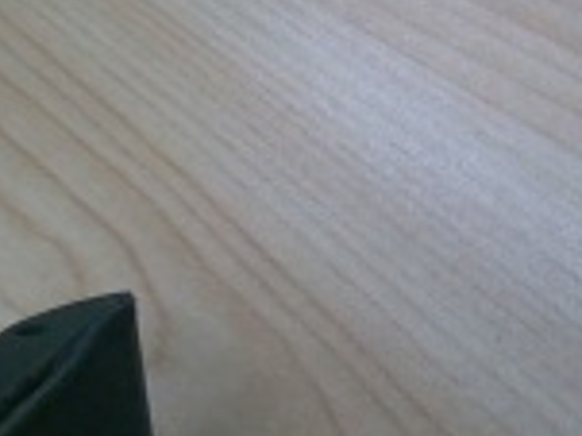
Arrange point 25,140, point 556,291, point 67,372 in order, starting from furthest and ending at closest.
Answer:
point 25,140 → point 556,291 → point 67,372

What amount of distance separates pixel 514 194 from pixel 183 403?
6.0cm

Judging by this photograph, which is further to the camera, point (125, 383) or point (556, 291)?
point (556, 291)

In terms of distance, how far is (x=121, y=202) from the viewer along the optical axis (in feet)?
0.477

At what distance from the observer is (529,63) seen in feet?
0.467

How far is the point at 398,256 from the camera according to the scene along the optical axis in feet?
0.431

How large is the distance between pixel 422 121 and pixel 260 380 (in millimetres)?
50

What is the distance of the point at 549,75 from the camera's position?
141 millimetres

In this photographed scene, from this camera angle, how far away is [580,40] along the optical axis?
0.142 metres

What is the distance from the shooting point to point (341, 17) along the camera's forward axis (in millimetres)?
154

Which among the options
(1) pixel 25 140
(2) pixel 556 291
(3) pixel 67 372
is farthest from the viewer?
(1) pixel 25 140

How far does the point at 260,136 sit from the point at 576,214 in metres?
0.054

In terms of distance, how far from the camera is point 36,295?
0.141 m

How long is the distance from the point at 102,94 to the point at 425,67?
0.056 metres

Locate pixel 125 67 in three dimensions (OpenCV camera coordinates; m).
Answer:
(-0.028, -0.026, 0.158)

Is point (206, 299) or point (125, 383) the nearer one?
point (125, 383)

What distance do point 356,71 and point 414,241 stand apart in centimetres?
3.4

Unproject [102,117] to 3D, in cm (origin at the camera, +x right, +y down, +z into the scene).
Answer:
(-3.1, -1.7, 15.4)

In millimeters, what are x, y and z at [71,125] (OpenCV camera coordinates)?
(-36, -16, 154)

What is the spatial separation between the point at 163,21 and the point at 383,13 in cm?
4.0

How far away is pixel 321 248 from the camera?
0.441 ft

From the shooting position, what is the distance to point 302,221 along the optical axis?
13.7 cm
